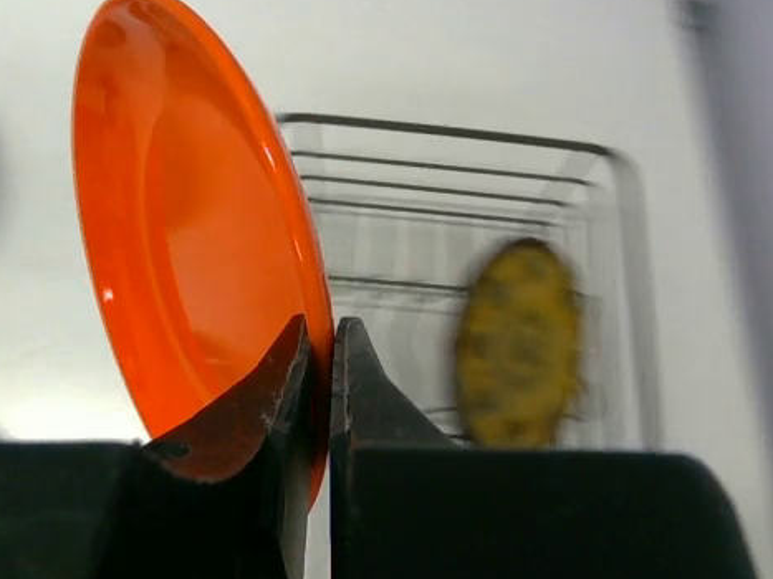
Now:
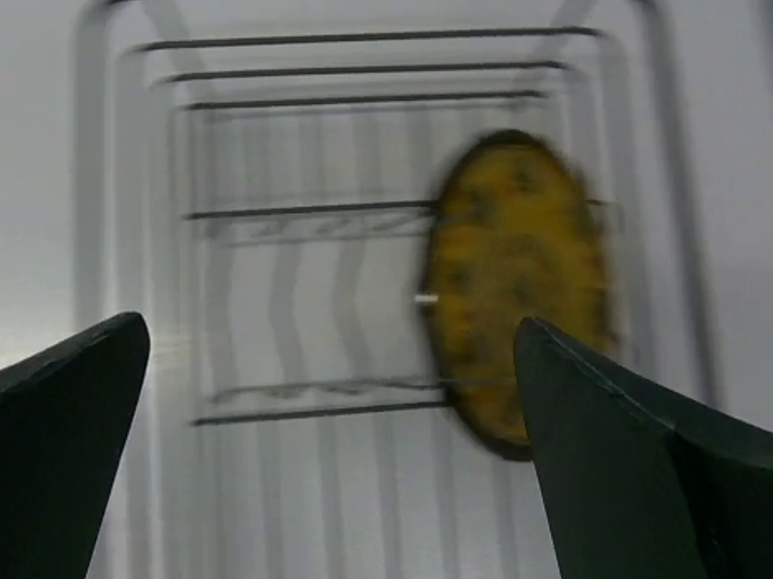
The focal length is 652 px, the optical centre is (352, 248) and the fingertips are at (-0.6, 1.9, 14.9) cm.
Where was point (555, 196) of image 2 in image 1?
[552, 284]
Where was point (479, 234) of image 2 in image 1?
[497, 315]
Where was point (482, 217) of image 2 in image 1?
[500, 303]
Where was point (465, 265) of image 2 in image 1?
[485, 336]
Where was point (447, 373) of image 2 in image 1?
[467, 413]
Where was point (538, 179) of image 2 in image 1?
[542, 277]
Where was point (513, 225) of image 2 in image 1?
[524, 306]
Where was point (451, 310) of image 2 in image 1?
[473, 368]
